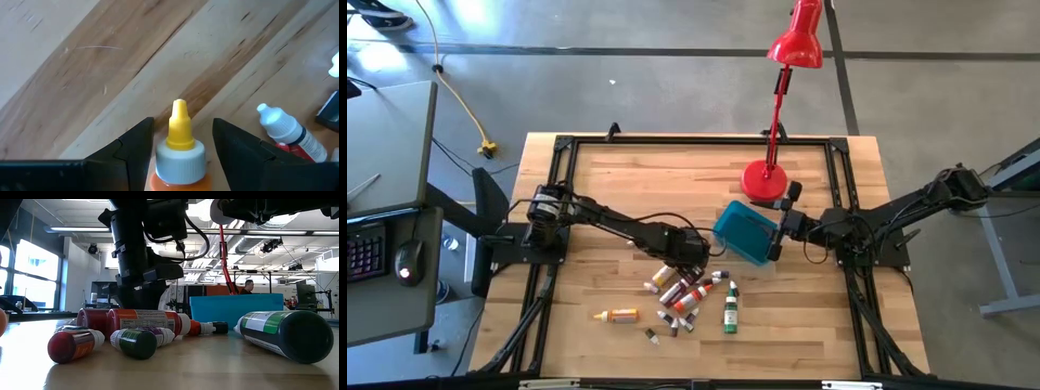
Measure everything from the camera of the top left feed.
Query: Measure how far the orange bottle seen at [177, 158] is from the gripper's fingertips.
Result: Roughly 0.026 m.
